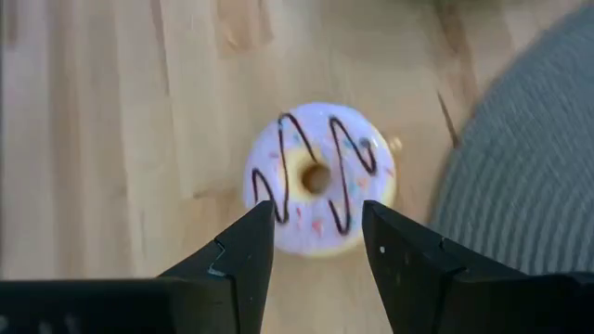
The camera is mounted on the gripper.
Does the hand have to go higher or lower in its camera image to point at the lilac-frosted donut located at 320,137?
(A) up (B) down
(A) up
